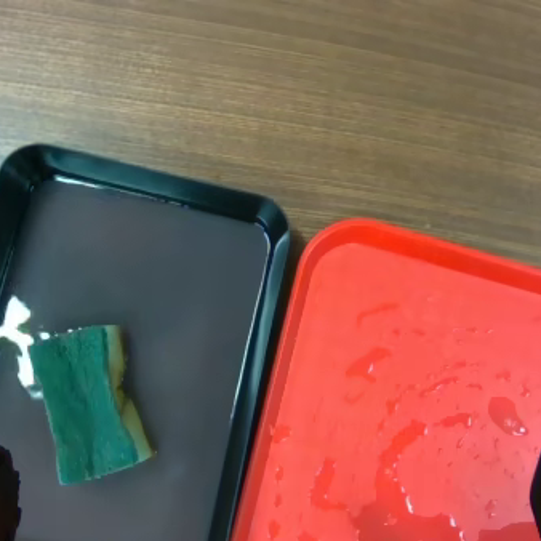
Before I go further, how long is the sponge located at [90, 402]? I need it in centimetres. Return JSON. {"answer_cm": 9.0}
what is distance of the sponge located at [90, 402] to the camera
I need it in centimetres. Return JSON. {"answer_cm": 31.4}
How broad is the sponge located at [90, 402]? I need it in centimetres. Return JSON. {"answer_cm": 4.7}
